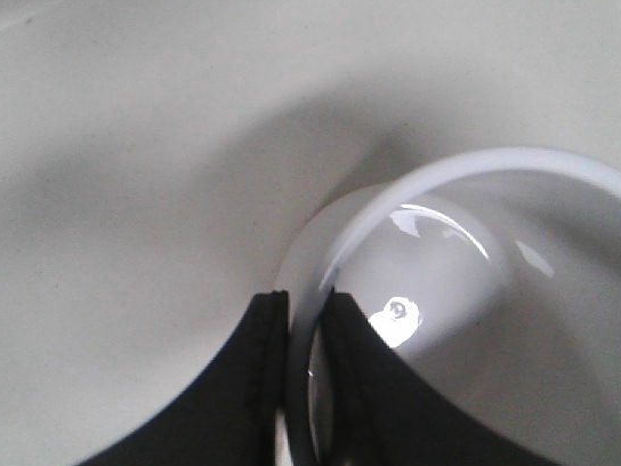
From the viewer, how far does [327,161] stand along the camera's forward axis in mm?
185

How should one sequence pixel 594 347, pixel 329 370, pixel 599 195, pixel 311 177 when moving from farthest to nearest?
pixel 311 177
pixel 594 347
pixel 599 195
pixel 329 370

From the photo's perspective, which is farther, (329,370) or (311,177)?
(311,177)

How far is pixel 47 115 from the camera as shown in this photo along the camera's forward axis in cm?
16.7

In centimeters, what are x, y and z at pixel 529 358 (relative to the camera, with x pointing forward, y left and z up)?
(18.0, -6.8, -3.9)

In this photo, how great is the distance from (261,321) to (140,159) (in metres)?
0.089

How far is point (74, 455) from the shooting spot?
176mm

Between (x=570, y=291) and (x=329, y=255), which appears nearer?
(x=329, y=255)

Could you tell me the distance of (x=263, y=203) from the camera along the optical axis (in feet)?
0.597

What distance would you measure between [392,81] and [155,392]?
5.01 inches

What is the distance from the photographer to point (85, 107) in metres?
0.169

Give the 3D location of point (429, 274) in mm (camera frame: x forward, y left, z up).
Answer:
(191, -40, -14)

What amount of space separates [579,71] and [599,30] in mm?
17

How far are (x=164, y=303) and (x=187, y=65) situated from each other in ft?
0.247

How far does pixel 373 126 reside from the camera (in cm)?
18.8

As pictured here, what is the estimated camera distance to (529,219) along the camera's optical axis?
0.528 feet

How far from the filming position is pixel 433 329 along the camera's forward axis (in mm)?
192

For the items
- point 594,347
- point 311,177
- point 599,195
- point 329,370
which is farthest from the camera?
point 311,177

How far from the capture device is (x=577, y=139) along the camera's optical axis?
20.3cm

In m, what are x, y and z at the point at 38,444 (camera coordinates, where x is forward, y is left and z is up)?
(0.173, 0.082, -0.064)

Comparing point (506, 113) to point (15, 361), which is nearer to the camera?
point (15, 361)

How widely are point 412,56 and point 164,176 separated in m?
0.092

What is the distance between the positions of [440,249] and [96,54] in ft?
0.415
